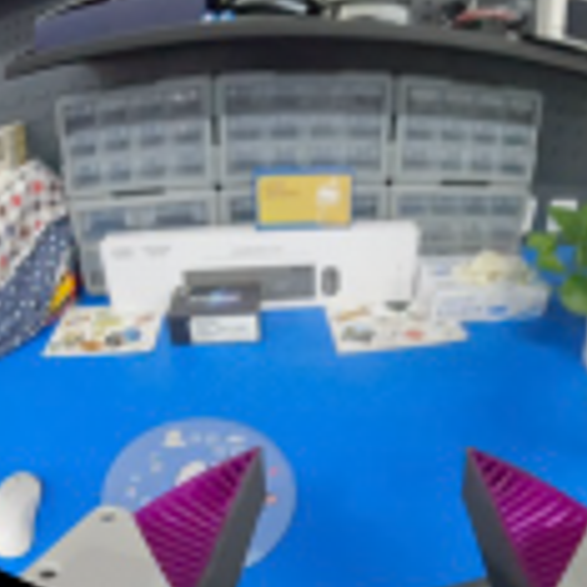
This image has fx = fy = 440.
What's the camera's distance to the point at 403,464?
around 0.456 m
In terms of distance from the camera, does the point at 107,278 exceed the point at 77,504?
yep
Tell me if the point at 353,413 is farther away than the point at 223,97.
nope
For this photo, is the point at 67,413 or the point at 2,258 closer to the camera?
the point at 67,413
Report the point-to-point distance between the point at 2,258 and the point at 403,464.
around 0.700 m
